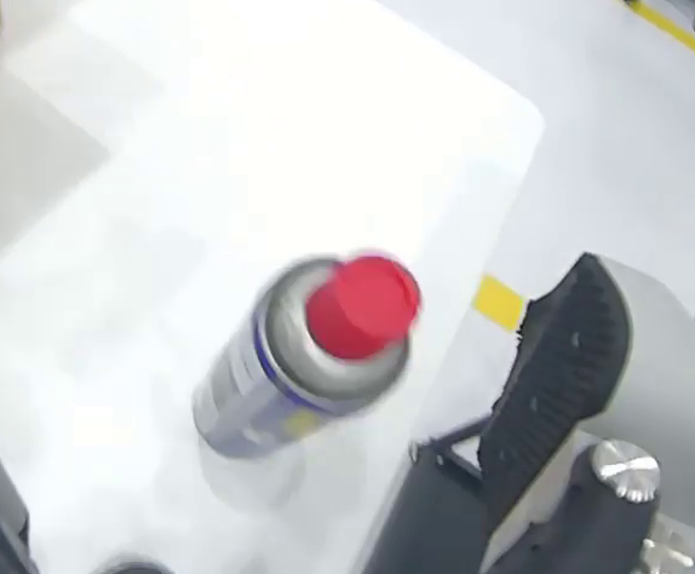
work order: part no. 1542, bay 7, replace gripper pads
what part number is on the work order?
the part number is 1542.

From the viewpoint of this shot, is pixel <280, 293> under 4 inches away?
no

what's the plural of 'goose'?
the plural of 'goose' is 'geese'.

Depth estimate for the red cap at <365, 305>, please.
It's 7.9 inches away.

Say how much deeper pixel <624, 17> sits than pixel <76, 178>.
Looks like 66.5 inches.

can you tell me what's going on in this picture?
a spray can with a red top stands on a white table, with part of a dark gripper at the lower right.

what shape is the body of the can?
it's a cylinder.

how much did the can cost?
i can't tell the price of the can from a photo.

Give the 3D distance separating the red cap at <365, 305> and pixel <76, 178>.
Estimated: 11.0 inches.

